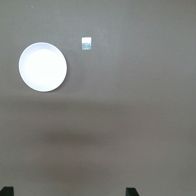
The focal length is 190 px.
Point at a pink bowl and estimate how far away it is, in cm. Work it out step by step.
Position in the image: (42, 66)
Edge pixels: (31, 44), (54, 89)
Span in pixels = sqrt((54 - 31)^2 + (89 - 44)^2) = 51 px
Physical span ≈ 12.9 cm
Distance from the camera = focal length * physical span / span in pixels = 190 * 12.9 / 51 = 48.1 cm
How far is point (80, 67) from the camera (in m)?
0.519
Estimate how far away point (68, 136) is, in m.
0.575
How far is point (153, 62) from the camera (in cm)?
52.0
